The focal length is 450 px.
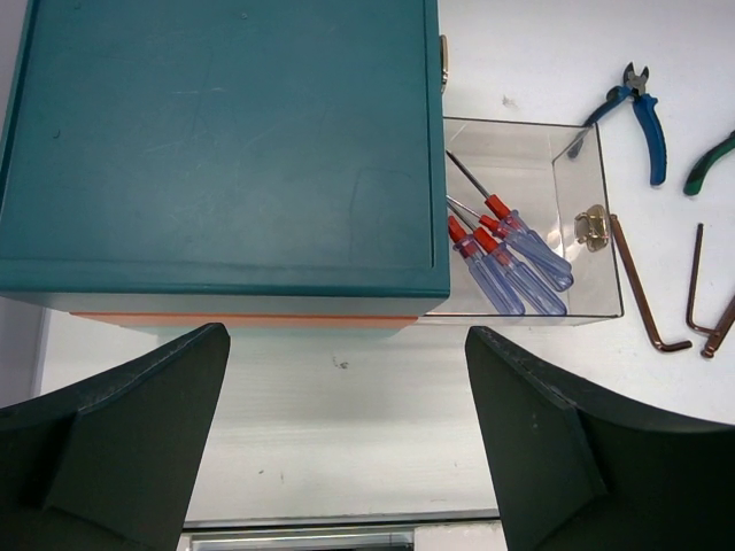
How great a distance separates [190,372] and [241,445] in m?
0.331

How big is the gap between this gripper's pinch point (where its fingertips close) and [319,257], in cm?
7.8

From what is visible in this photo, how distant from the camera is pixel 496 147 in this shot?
0.389 meters

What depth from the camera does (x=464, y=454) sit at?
42.8 cm

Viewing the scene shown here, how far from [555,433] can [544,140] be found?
35.0 centimetres

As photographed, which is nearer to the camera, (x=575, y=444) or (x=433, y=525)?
(x=575, y=444)

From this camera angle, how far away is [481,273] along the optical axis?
370 mm

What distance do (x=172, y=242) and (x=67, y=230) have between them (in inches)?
1.96

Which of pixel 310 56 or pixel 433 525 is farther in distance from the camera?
pixel 433 525

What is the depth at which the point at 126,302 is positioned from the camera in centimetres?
23.6

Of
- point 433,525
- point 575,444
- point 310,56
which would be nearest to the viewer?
point 575,444

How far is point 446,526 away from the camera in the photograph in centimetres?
41.2

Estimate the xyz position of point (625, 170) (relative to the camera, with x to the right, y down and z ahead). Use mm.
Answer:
(301, -129, 508)

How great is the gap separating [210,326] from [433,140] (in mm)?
159

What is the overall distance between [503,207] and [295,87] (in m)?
0.218

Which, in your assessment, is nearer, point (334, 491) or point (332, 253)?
point (332, 253)

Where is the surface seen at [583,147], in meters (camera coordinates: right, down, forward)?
(0.181, -0.111, 0.363)

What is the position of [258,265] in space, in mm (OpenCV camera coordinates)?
(-50, -9, 216)

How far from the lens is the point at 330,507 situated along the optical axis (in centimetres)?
41.0

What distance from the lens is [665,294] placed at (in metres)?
0.479

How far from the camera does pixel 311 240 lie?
221 mm

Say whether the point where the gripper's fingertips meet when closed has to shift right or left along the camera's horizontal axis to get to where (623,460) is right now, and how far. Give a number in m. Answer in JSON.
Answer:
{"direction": "right", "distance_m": 0.043}

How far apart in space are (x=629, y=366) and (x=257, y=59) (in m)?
0.448

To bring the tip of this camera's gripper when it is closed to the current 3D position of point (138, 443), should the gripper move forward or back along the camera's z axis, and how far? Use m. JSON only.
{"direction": "back", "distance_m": 0.059}

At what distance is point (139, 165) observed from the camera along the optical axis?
22.2 centimetres

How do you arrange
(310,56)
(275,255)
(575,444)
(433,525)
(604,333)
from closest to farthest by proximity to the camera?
(575,444)
(275,255)
(310,56)
(433,525)
(604,333)

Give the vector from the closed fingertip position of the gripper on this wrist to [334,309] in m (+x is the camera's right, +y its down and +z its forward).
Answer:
(-0.010, -0.002, 0.112)
